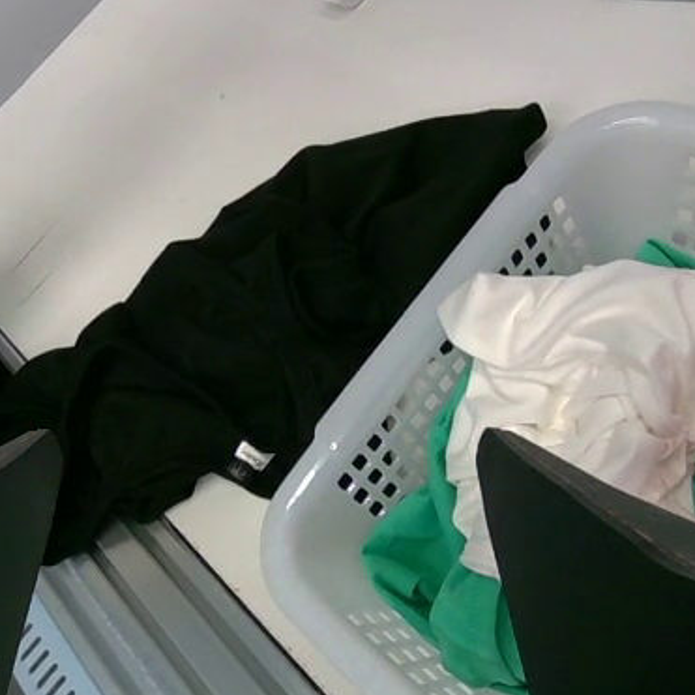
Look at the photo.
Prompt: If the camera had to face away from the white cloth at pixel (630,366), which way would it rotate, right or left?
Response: Left

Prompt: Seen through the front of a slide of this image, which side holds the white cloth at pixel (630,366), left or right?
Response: Right

